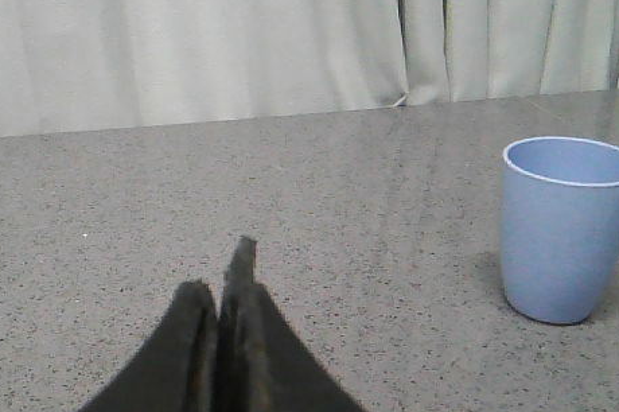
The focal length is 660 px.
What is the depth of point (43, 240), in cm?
57.3
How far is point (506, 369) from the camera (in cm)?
39.3
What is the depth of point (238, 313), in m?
0.107
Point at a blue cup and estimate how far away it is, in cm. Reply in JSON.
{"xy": [569, 189], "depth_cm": 38.0}
